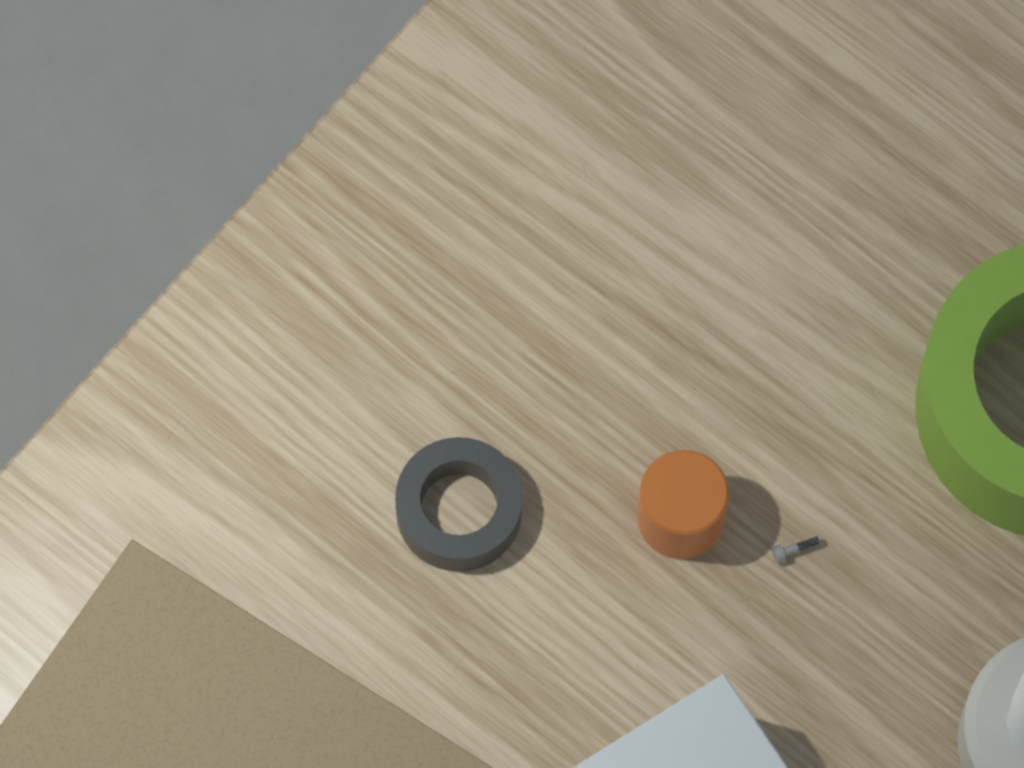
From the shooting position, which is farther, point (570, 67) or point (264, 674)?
point (570, 67)

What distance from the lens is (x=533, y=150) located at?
6.327 feet

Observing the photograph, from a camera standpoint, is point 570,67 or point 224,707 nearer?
point 224,707

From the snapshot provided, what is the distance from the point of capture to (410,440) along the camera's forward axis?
1886 millimetres

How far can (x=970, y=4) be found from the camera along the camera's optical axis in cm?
195.2

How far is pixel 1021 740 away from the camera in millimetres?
1791

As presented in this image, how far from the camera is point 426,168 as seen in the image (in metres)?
1.925

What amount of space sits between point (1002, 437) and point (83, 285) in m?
1.063

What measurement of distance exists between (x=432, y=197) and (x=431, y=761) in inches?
10.03

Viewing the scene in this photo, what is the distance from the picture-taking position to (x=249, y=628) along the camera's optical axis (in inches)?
72.06

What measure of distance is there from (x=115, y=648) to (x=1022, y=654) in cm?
36.6

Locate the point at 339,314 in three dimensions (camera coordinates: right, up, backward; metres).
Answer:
(-0.073, 0.029, -1.904)

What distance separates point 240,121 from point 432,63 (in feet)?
2.941

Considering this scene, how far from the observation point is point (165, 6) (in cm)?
285.2

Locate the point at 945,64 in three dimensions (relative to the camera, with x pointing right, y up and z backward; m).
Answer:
(0.186, 0.137, -1.943)

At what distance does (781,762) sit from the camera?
1.788 metres
